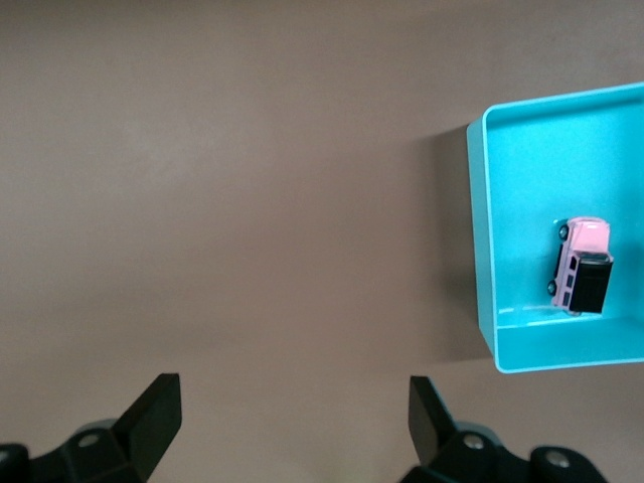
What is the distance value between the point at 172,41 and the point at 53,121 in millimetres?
212

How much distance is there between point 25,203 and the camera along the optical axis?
1.925 feet

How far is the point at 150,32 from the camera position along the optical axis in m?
0.520

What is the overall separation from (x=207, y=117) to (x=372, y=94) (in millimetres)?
228

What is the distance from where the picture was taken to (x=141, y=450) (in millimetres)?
118

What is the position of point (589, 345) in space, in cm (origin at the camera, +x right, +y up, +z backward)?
(34.8, -13.5, -50.7)

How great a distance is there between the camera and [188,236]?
0.578m

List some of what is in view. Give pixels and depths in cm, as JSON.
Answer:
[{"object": "turquoise bin", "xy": [481, 231], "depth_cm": 48.7}, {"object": "pink jeep toy", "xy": [582, 264], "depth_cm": 49.5}]

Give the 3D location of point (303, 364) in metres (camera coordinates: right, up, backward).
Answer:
(-0.033, -0.190, -0.609)

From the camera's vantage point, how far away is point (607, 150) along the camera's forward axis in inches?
19.92

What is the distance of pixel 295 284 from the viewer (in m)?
0.581

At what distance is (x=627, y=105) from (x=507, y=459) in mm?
562

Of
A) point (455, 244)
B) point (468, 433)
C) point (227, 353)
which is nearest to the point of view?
point (468, 433)

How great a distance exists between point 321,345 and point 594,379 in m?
0.412

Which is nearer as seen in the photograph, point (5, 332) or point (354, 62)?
point (354, 62)

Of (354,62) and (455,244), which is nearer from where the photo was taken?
(354,62)

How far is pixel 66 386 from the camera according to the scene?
65.2 centimetres

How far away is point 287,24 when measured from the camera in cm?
50.5
